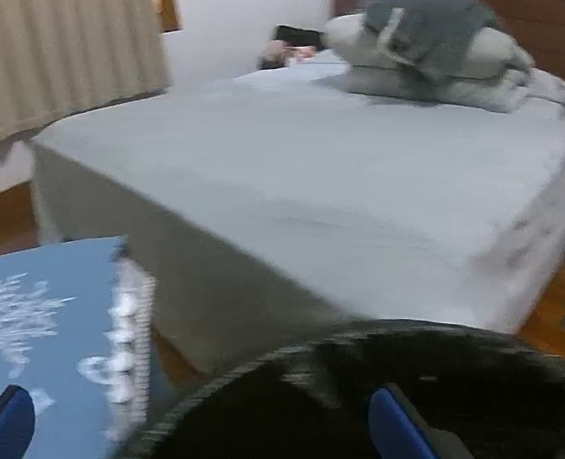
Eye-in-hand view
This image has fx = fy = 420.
Need depth of point (341, 157) from the camera. -> ~81.0 cm.
Point (280, 96) farther than point (436, 289) by? -> ~106.8 cm.
What's the distance to point (509, 354) from the camera position? -> ~25.5 cm.
i need the depth for point (201, 334) -> ~79.2 cm.
